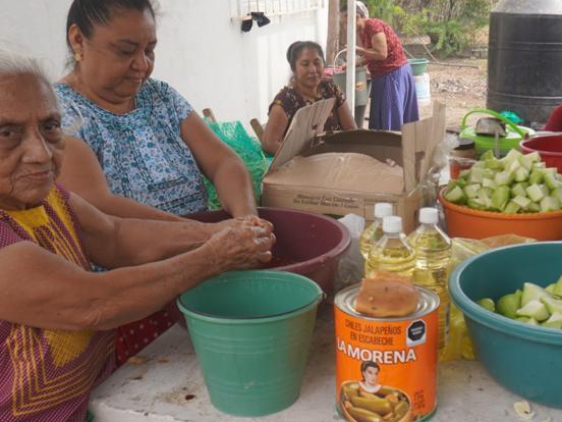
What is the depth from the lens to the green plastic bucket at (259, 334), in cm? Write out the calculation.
Edge pixels: (250, 269), (250, 417)
Real size parallel to the image plane ~ 27.6 cm
Apparent size = 417 - 269 = 148 px
Focal length ~ 660 px
Distance = focal length * real size / apparent size = 660 * 27.6 / 148 = 123.1 cm
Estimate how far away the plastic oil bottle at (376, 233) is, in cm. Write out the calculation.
Edge pixels: (391, 203), (362, 257)
Real size parallel to the image plane ~ 14.3 cm
Apparent size = sqrt((391 - 362)**2 + (257 - 203)**2) = 61 px
Distance = focal length * real size / apparent size = 660 * 14.3 / 61 = 154.7 cm
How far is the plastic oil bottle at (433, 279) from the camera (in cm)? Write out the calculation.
Edge pixels: (420, 208), (441, 355)
Real size parallel to the image plane ~ 32.6 cm
Apparent size = sqrt((441 - 420)**2 + (355 - 208)**2) = 148 px
Distance = focal length * real size / apparent size = 660 * 32.6 / 148 = 145.4 cm
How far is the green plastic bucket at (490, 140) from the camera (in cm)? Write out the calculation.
Edge pixels: (459, 131), (534, 131)
Real size parallel to the image plane ~ 30.9 cm
Apparent size = 534 - 459 = 75 px
Distance = focal length * real size / apparent size = 660 * 30.9 / 75 = 271.9 cm
